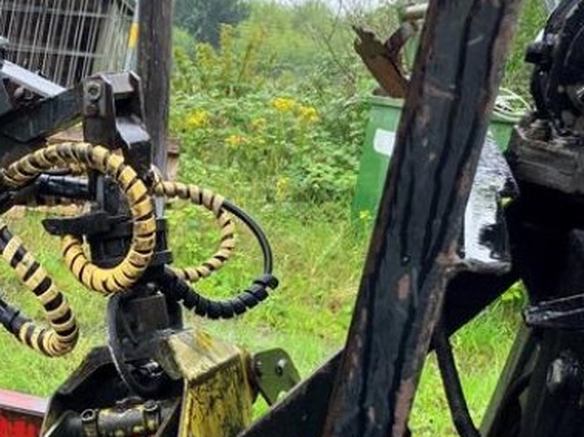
I want to know how far the yellow spiral hose wrap seen at (132, 195) is from the camera.
9.2 ft

The surface at (572, 433) is how far from the camera?
7.7 ft

Range to the surface at (291, 425)?
9.2 ft

Range to the surface at (407, 207)?
7.1 ft

distance camera the surface at (155, 379)
10.0 ft

What is the direct line distance between the yellow spiral hose wrap seen at (132, 195) and the surface at (407, 207)?
2.4 ft

